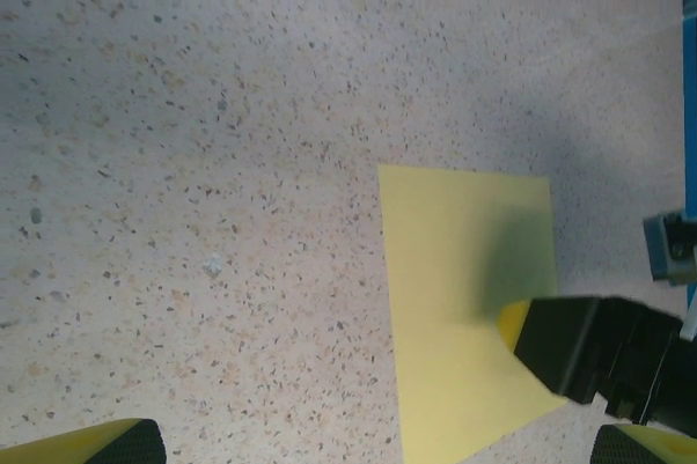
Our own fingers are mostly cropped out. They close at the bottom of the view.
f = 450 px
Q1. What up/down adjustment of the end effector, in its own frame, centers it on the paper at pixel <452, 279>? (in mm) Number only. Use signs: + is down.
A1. 61

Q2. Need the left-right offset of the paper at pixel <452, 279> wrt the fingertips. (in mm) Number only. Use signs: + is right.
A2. 48

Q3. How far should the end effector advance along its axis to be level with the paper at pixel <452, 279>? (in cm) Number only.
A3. 19.3

